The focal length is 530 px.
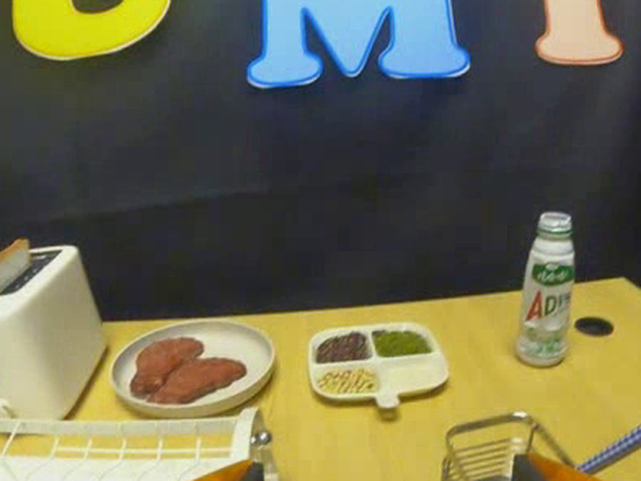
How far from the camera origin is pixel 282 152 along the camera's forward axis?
83.6cm

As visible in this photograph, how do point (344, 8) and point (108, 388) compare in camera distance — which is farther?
point (344, 8)

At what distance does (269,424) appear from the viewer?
0.514 m

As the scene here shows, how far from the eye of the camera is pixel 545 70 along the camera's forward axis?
0.824 meters

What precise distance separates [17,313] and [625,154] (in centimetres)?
97.5

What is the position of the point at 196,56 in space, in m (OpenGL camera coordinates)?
(-0.203, 0.333, -0.788)

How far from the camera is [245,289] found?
0.881 meters

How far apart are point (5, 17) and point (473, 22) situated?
2.629 feet

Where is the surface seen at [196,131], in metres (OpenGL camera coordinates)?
(-0.199, 0.197, -0.815)

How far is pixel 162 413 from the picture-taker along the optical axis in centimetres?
51.9

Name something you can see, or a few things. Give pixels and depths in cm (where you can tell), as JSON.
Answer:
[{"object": "spoon", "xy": [625, 444]}, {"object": "white toaster", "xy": [22, 331], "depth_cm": 47.0}, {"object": "small bottle", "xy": [545, 291], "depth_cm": 52.7}, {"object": "divided white dish", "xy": [377, 362], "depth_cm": 59.6}]

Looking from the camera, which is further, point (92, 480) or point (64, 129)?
point (64, 129)

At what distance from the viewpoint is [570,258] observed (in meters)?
0.520

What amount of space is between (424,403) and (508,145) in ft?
1.795

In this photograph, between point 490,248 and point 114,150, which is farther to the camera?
point 490,248

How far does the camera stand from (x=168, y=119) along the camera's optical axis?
31.74 inches

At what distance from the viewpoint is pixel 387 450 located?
1.478 feet

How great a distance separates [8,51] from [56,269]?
48.7cm
